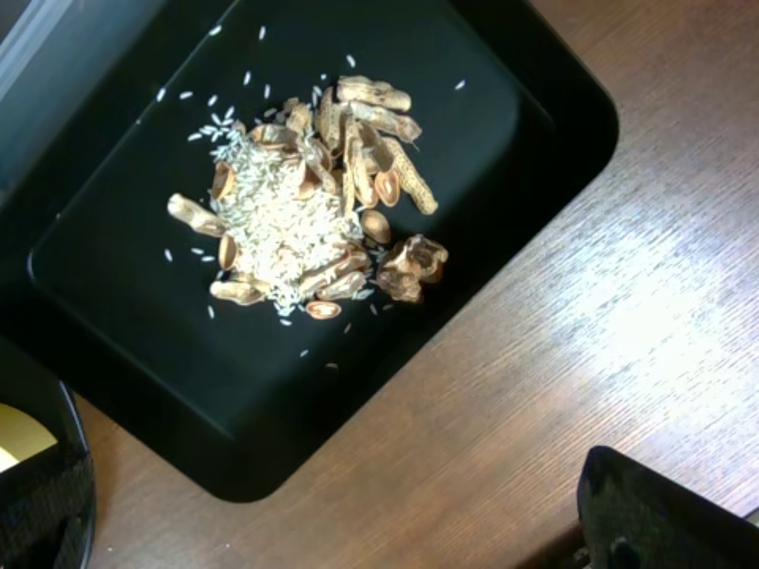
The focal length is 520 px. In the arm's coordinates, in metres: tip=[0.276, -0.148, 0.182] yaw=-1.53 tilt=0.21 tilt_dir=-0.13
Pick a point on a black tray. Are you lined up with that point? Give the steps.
Black tray: pixel (204, 381)
Going straight down, the gripper lands at: (321, 275)
Offset right in the image ≈ -0.067 m
Offset up in the image ≈ -0.064 m
Image right, in the arm's axes = (cos(yaw), sin(yaw)) = (cos(-1.53), sin(-1.53)) = (0.041, -0.999)
Image up, in the arm's axes = (-sin(yaw), cos(yaw)) = (0.999, 0.041)
Move = offset right · image right + offset up · image up = -0.067 · (0.041, -0.999) + (-0.064) · (0.999, 0.041) = (-0.067, 0.064) m
Target = tip + move = (0.276, -0.148) + (-0.067, 0.064) = (0.209, -0.084) m
Distance to move = √((-0.067)² + 0.064²) = 0.093 m
Lined up (within 0.02 m)? 0.093 ≥ 0.02, so no
